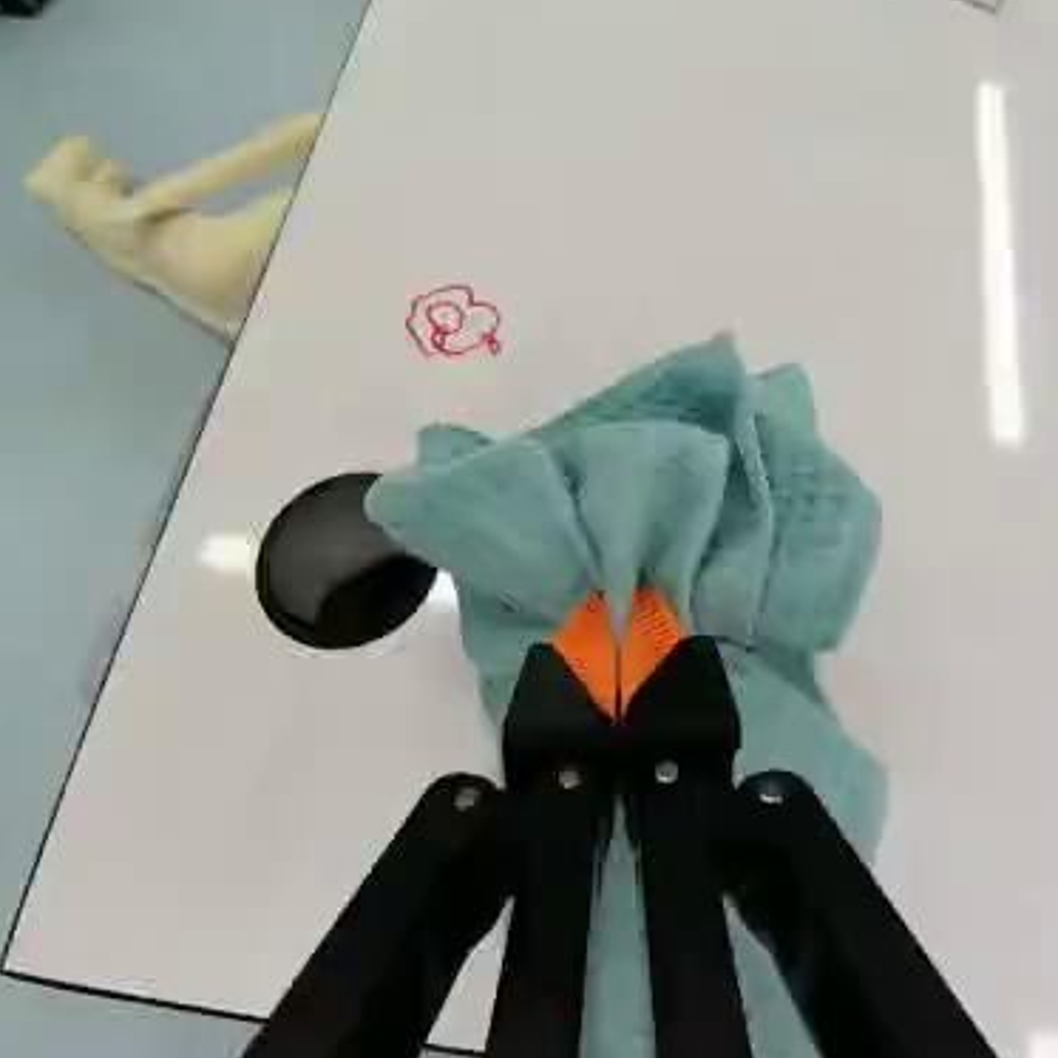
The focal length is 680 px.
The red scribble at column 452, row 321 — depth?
The camera sees the red scribble at column 452, row 321 at a depth of 38.3 centimeters.
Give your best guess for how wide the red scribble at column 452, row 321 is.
The red scribble at column 452, row 321 is approximately 5.1 centimeters in width.
